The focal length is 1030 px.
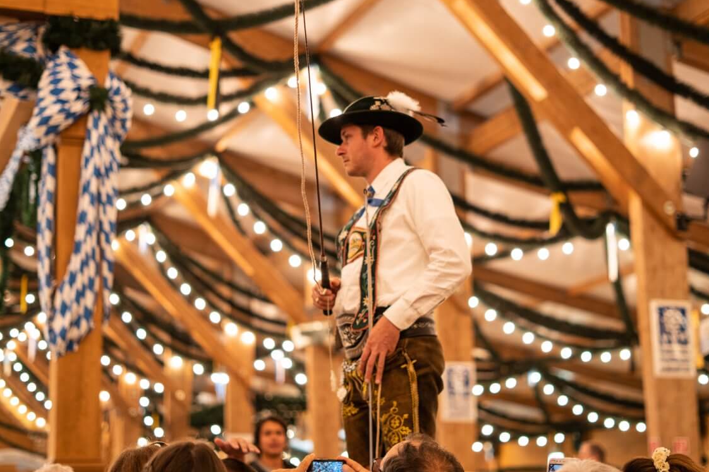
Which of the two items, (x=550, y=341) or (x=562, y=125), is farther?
(x=550, y=341)

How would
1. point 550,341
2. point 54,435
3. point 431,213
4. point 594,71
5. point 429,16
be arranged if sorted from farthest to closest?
point 550,341, point 429,16, point 594,71, point 54,435, point 431,213

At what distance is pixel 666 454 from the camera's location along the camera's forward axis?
7.13ft

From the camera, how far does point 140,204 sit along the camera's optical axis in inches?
511

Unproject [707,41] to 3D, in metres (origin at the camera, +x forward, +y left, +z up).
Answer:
(5.86, -2.02, 1.11)

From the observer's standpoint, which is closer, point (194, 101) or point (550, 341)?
point (194, 101)

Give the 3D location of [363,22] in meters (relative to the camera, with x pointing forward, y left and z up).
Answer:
(8.65, -0.08, 1.80)

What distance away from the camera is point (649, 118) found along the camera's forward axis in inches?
260

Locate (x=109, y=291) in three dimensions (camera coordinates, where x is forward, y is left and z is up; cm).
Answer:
(464, 110, -25)

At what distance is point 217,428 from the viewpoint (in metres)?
18.2

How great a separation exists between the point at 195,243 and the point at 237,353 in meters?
1.78

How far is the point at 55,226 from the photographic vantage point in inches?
183

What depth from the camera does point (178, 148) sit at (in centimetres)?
1183

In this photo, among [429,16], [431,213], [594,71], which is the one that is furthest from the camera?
[429,16]

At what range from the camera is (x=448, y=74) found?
30.2ft

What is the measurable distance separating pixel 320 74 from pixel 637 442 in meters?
10.5

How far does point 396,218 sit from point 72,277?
7.48ft

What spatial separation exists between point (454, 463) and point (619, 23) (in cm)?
588

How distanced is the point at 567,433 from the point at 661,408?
31.4 ft

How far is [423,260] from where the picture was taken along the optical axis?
2.67 metres

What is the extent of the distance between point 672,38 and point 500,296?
4048 millimetres

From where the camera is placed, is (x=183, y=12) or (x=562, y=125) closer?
(x=562, y=125)

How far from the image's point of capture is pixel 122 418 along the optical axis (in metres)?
21.3
